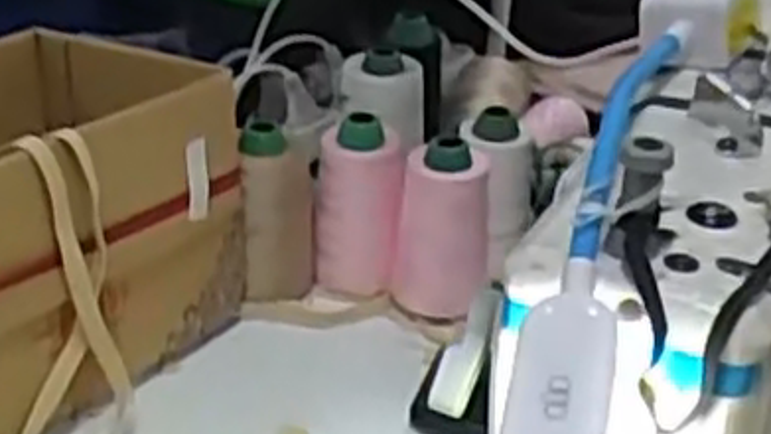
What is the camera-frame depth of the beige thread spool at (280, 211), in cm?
80.2
